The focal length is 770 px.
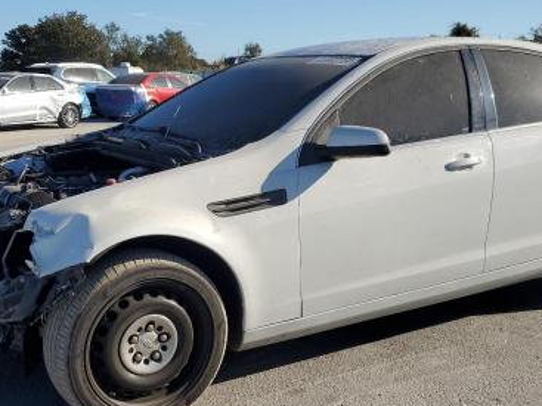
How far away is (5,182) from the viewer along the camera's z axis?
4.06 m

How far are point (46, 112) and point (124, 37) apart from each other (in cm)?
4616

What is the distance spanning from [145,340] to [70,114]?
17723mm

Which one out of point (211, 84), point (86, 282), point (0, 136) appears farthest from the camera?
point (0, 136)

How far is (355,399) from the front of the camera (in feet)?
12.0

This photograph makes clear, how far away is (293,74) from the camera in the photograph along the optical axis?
4284mm

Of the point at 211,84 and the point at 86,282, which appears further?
the point at 211,84

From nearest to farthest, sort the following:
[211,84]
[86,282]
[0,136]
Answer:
1. [86,282]
2. [211,84]
3. [0,136]

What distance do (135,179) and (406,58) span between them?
1.64m

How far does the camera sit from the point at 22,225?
3376mm

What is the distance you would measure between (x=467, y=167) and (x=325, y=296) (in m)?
1.05

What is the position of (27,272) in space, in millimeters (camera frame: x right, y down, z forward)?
(-1030, 295, 3287)

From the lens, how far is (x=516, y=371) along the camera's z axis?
396 centimetres

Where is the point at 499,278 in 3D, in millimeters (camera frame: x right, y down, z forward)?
(1310, 430, 4330)

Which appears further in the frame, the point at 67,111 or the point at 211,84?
the point at 67,111

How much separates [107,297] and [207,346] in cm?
55

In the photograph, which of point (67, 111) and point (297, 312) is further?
point (67, 111)

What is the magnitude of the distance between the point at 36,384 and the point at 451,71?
2.75 meters

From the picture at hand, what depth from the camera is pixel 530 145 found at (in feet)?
14.1

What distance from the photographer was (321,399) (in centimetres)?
369

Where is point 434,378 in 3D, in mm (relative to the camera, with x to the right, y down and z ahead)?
(841, 901, 3877)

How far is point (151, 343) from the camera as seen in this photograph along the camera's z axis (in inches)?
133

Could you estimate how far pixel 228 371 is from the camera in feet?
13.3
